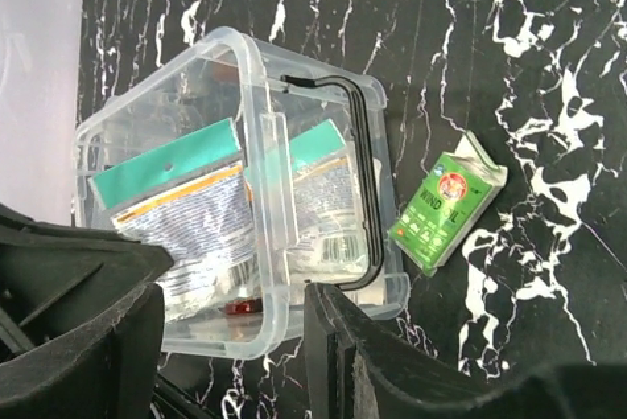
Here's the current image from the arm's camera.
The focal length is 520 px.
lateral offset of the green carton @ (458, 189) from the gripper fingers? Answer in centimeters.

11.3 centimeters to the right, approximately.

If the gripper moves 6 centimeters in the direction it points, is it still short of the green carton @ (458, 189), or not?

Yes.

